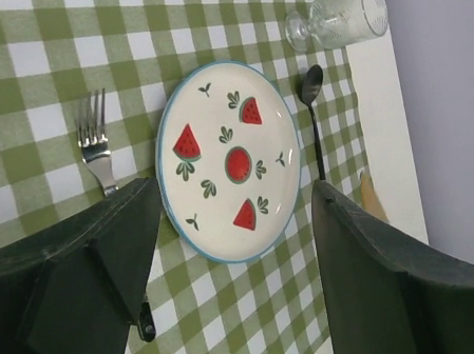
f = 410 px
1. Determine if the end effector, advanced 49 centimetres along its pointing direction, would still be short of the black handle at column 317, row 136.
No
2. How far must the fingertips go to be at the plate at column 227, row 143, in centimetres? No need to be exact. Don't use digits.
Twenty-eight centimetres
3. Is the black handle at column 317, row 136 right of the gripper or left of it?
Right
